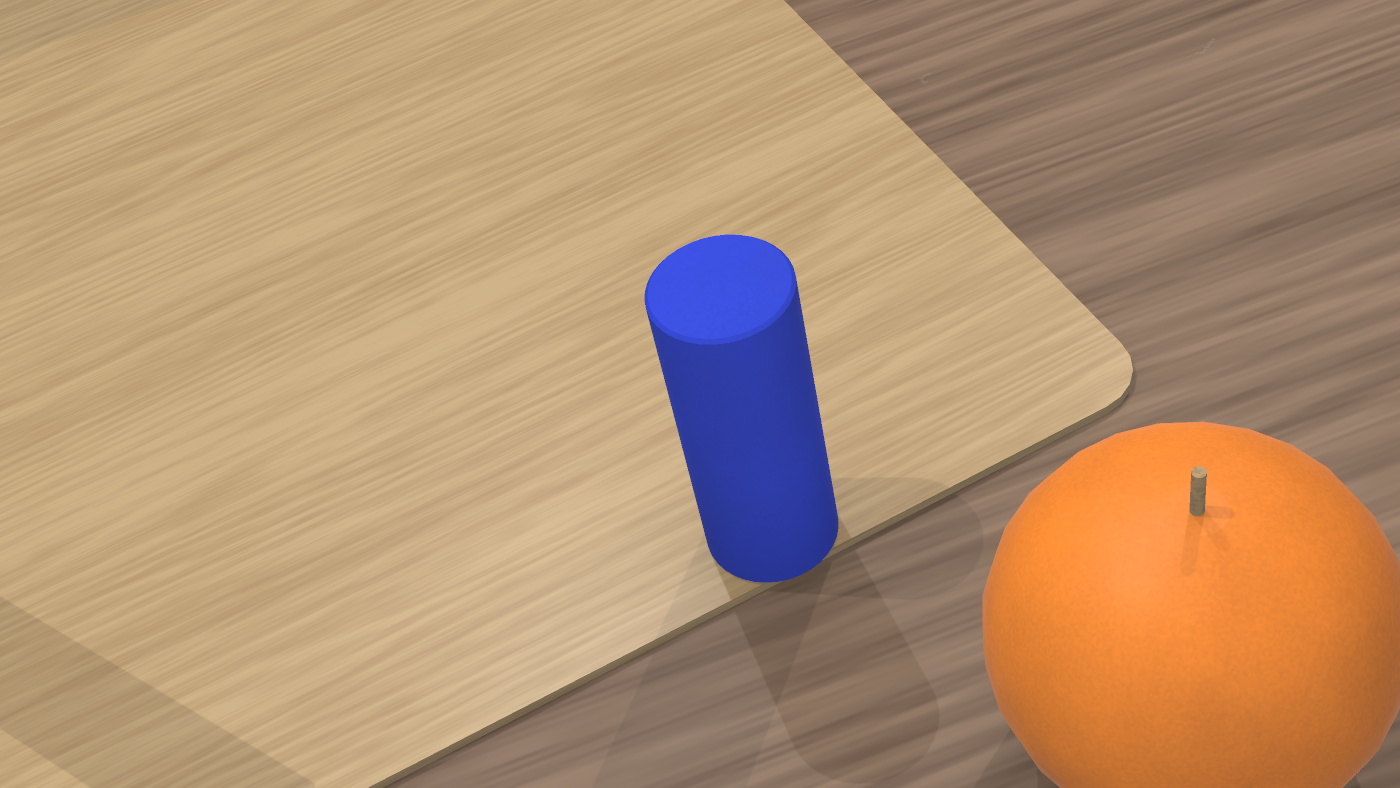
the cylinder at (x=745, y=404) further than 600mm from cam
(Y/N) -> N
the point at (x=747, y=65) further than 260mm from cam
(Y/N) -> Y
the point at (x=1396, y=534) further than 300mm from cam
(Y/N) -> Y
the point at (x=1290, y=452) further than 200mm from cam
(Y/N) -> Y
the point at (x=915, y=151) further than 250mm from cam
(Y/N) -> Y
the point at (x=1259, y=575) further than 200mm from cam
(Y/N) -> Y
